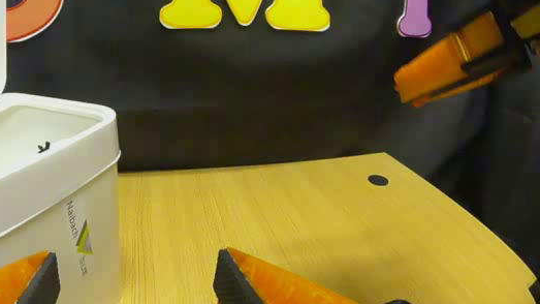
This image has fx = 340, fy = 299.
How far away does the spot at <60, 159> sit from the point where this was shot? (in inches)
7.3 in

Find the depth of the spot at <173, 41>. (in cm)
51.7 cm

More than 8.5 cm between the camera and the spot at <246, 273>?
yes

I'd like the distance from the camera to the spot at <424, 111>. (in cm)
85.8 cm

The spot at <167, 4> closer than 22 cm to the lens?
no

